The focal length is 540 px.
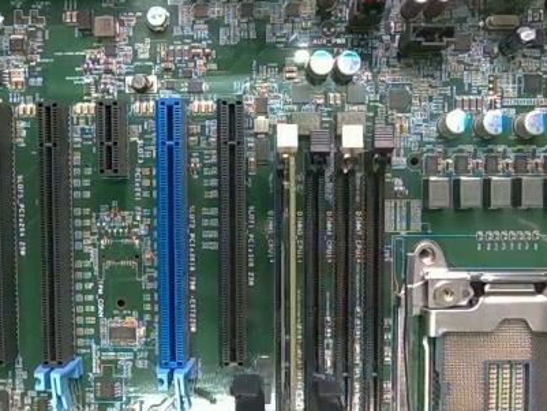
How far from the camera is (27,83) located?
0.185 metres

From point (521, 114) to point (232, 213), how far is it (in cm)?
10.4

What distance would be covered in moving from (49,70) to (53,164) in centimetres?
3.5

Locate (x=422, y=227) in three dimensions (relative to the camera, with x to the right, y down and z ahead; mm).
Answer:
(52, 8, 190)

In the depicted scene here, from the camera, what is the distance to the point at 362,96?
0.187 m

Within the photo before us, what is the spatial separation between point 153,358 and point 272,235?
0.199 feet

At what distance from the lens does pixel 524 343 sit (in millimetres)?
189

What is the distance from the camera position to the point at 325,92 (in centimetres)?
18.8

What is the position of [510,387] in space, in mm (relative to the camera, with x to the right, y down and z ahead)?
(83, 64, 191)

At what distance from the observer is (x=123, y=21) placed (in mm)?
185

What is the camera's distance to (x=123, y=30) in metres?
0.185

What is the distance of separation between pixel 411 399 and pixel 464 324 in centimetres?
3.2

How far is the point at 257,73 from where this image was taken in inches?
7.37

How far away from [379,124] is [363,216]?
0.105 ft

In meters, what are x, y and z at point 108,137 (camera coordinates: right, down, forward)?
(-0.056, -0.023, 0.180)

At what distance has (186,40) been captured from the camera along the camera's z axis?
0.186 m

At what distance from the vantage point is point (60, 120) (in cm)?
17.9

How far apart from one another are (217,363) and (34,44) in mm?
129
